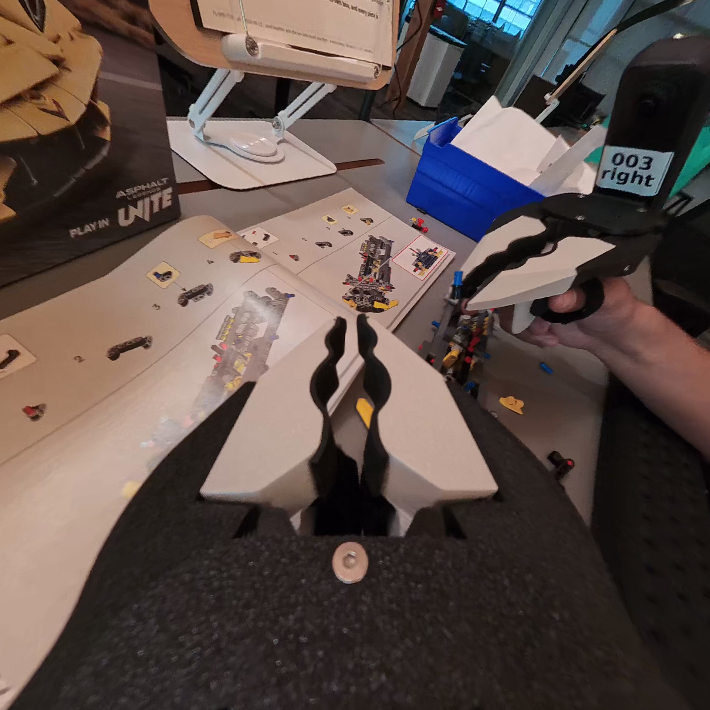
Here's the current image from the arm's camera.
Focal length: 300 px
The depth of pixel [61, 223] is 21.2 cm.
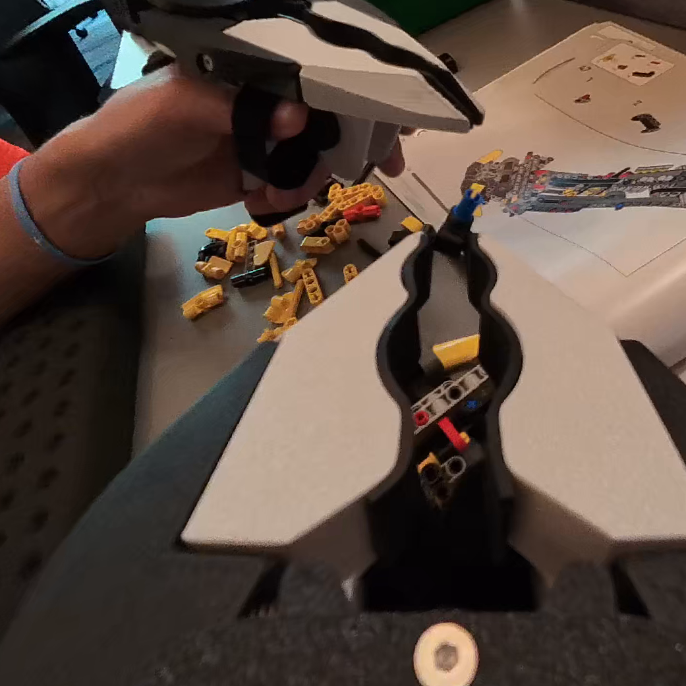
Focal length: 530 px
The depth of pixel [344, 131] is 22.1 cm.
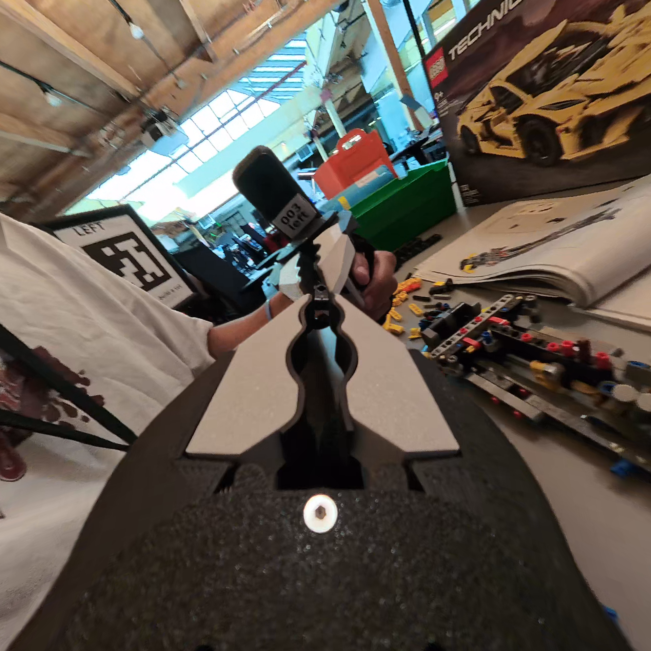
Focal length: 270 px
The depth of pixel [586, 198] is 34.2 cm.
